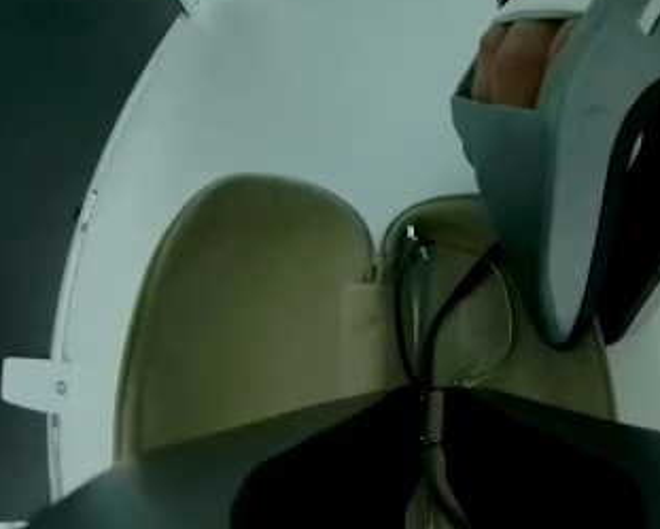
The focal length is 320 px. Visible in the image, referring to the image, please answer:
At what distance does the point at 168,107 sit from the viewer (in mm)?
324

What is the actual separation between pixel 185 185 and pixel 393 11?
0.758 ft

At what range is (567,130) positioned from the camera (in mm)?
62

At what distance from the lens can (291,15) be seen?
300 millimetres

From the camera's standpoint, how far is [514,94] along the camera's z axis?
0.080m

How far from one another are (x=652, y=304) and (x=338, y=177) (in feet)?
0.580

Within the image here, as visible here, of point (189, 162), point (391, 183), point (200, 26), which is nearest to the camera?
point (391, 183)

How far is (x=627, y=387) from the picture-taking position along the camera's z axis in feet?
0.292

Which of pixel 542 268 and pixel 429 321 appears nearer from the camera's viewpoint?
pixel 542 268

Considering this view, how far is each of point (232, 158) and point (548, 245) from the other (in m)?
0.226

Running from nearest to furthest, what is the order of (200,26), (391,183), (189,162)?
(391,183), (189,162), (200,26)

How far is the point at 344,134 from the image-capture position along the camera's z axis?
0.659 feet

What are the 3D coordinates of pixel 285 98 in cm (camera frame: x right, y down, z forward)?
(-4.1, -12.8, 24.2)

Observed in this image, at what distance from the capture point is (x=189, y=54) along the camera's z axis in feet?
1.194

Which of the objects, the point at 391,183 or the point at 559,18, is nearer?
the point at 559,18

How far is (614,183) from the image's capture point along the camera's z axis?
0.068 m

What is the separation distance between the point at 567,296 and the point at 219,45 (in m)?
0.424

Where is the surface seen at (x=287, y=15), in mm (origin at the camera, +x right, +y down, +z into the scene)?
(-64, -266, 304)

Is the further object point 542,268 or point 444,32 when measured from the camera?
point 444,32

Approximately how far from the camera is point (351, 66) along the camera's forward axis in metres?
0.225

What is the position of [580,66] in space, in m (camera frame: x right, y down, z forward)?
(0.058, -0.049, 0.053)

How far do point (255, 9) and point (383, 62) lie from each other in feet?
0.833
